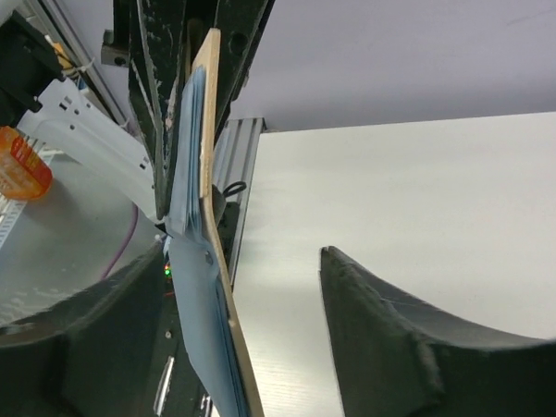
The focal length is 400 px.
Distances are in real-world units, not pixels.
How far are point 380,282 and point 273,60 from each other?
25.62 inches

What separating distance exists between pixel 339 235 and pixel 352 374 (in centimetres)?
49.8

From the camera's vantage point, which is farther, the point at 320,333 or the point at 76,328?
the point at 320,333

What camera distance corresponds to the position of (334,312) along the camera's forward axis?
0.128 meters

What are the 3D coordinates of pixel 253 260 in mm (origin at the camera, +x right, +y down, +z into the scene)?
(-38, 78, 600)

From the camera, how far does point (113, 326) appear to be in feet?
0.291

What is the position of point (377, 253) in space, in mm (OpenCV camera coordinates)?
(138, 63, 571)

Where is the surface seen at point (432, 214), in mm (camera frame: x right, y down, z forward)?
(221, 9, 595)

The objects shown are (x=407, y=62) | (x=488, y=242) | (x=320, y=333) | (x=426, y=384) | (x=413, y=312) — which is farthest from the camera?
(x=407, y=62)

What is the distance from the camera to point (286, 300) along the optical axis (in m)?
0.553

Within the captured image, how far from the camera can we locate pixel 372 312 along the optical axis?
91 millimetres

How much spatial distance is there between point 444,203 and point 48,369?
611 mm

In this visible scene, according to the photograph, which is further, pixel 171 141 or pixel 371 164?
pixel 371 164

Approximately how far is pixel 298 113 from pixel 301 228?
272 mm

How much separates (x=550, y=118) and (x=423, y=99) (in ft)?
0.632

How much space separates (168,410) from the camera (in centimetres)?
48.6

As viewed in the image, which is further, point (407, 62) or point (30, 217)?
point (30, 217)

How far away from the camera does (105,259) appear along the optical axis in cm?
64.5

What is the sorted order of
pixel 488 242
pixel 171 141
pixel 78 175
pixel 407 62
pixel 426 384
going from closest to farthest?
pixel 426 384, pixel 171 141, pixel 488 242, pixel 407 62, pixel 78 175

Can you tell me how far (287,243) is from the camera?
0.608 m

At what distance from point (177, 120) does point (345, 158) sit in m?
0.554

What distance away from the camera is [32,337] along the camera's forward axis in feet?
0.211

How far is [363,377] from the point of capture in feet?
0.321
